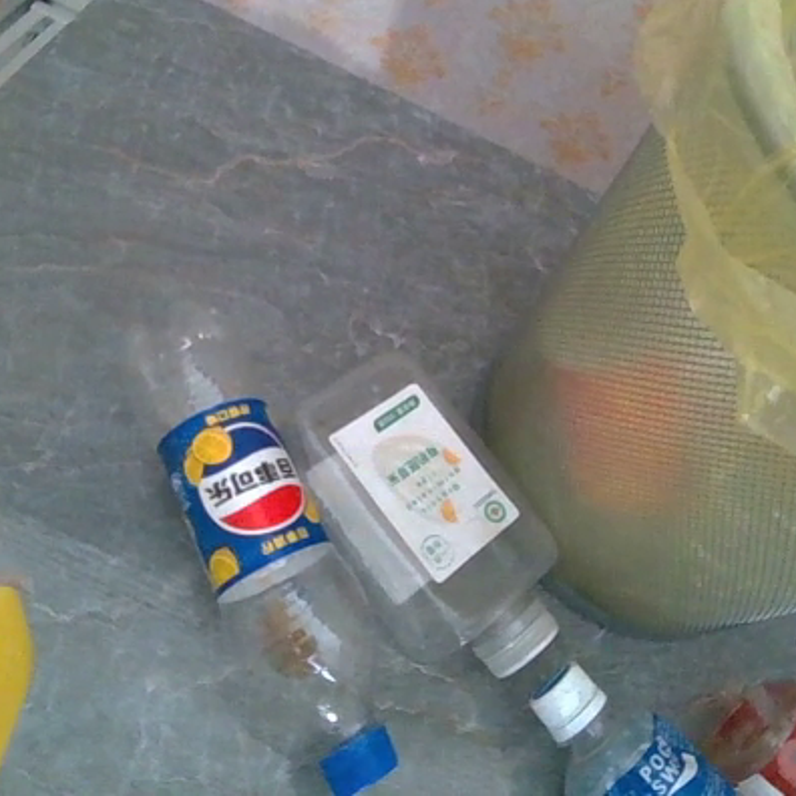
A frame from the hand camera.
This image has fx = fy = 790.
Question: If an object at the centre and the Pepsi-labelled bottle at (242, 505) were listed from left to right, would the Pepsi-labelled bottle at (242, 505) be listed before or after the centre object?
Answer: Before

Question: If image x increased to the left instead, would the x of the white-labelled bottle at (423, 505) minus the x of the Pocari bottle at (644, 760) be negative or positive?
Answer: Positive

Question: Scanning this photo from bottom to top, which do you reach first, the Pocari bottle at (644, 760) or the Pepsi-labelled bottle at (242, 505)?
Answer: The Pocari bottle

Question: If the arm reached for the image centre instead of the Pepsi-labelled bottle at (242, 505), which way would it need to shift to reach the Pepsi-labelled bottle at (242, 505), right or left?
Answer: Left

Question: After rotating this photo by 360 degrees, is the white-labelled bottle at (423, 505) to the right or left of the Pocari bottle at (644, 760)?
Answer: Left

